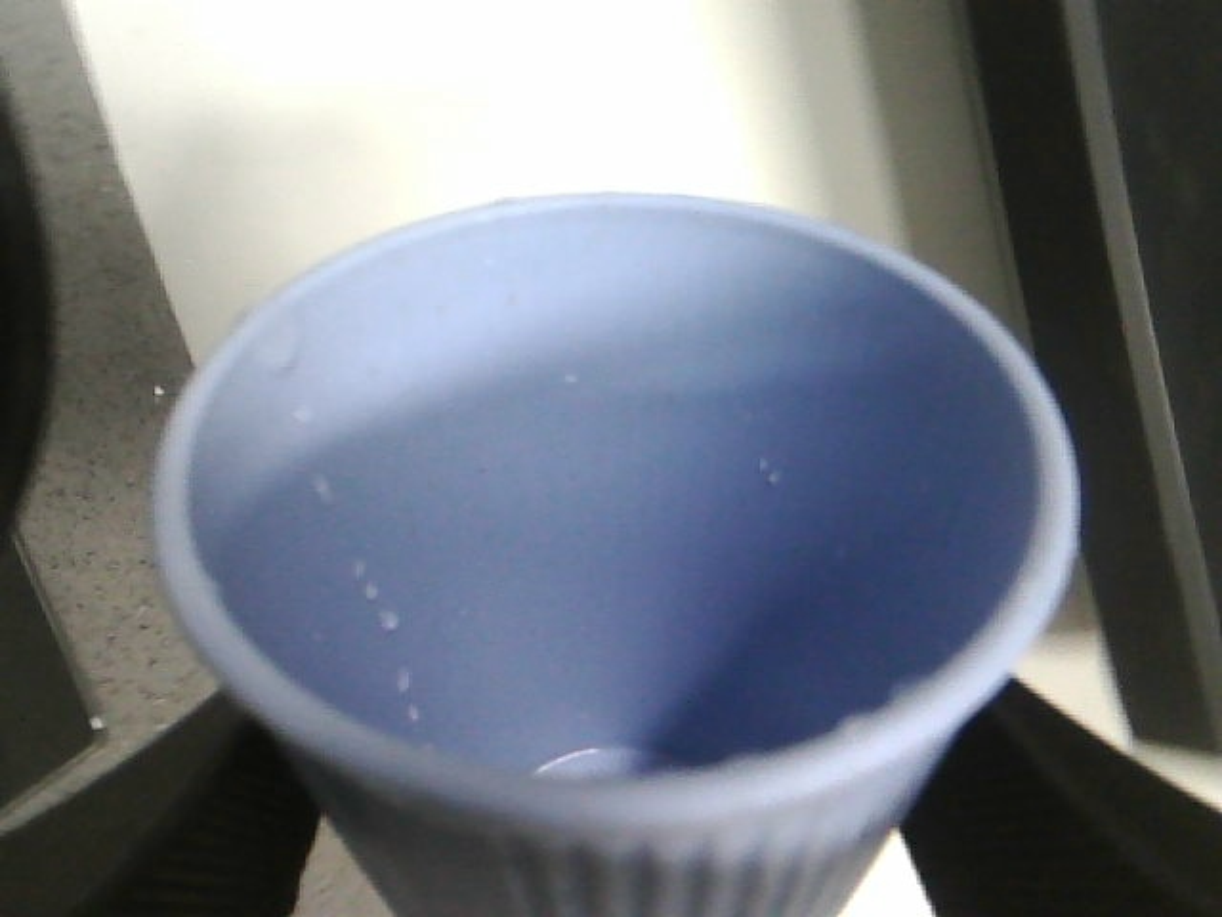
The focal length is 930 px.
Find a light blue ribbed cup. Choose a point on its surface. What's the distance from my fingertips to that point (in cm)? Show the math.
Where the fingertips would meet: at (623, 692), depth: about 11.7 cm
Light blue ribbed cup: at (669, 505), depth: about 15.4 cm
Forward = object depth - fingertip depth = 15.4 - 11.7 = 3.7 cm
Right of the fingertips: about 0.8 cm
Down from the fingertips: about -2.1 cm
Distance = sqrt(forward^2 + right^2 + down^2) = sqrt(3.7^2 + 0.8^2 + (-2.1)^2) = 4.3 cm
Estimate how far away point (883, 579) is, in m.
0.127
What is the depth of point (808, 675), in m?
0.148
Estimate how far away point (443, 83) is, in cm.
33.1
